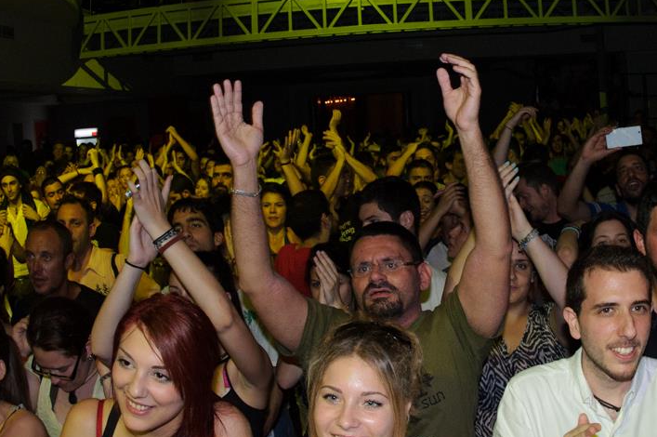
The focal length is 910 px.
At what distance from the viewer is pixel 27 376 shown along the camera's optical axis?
344 cm

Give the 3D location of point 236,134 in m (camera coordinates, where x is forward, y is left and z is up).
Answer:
(2.86, 0.28, 0.27)

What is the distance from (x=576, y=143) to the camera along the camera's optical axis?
9657 millimetres

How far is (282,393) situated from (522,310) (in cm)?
91

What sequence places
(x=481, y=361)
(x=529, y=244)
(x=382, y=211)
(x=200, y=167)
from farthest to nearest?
(x=200, y=167), (x=382, y=211), (x=529, y=244), (x=481, y=361)

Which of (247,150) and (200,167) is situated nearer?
(247,150)

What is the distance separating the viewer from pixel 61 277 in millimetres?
4320

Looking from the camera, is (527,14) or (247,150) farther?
(527,14)

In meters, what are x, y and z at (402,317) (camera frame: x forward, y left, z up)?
(2.85, -0.24, -0.31)

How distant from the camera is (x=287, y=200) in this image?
5.47 meters

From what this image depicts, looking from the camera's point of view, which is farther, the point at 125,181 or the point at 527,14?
the point at 527,14

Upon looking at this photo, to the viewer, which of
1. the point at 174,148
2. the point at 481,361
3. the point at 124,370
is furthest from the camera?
the point at 174,148

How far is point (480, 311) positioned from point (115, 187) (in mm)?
5680

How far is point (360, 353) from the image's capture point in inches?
75.9

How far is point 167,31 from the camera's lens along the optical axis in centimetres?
1700

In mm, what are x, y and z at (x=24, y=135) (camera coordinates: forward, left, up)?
(18636, 5990, 1688)

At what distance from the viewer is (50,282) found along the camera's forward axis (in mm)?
4274

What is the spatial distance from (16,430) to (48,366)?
1.50 feet

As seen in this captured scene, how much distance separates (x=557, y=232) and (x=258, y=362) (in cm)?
225

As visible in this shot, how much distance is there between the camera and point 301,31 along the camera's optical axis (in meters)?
15.3

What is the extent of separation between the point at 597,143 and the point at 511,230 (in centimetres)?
156

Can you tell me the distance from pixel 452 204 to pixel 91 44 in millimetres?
13913

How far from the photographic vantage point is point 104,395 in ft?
10.2
